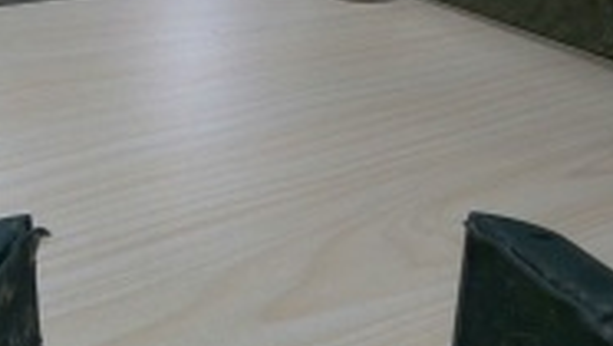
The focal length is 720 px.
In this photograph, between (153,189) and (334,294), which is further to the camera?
(153,189)

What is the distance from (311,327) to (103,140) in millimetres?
141

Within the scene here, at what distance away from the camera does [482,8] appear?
1.638 feet

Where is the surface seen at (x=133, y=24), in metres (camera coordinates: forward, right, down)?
(0.449, -0.111, -0.095)

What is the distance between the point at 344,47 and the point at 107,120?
178 mm

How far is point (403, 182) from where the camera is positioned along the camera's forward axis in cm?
29.5

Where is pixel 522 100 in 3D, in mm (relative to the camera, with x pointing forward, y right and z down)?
(392, 109, -37)

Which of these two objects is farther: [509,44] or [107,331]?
[509,44]

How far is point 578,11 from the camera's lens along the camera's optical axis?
0.45 metres

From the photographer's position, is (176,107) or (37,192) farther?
(176,107)

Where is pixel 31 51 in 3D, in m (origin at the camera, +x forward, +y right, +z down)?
(0.386, -0.155, -0.069)

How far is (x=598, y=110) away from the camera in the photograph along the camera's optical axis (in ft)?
1.28

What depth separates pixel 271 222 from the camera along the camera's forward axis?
0.26 m

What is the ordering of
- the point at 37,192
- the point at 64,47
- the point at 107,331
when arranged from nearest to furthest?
the point at 107,331
the point at 37,192
the point at 64,47

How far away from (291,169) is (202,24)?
8.00 inches

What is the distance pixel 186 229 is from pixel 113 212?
0.091 feet

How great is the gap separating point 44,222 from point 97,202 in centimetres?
2.2

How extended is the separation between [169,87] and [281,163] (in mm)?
94

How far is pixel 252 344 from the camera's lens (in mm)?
198

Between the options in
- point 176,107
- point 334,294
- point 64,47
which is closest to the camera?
point 334,294

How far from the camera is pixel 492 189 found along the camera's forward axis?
29.7 centimetres

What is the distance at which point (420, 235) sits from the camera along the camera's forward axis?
260 millimetres

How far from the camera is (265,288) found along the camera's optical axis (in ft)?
0.72
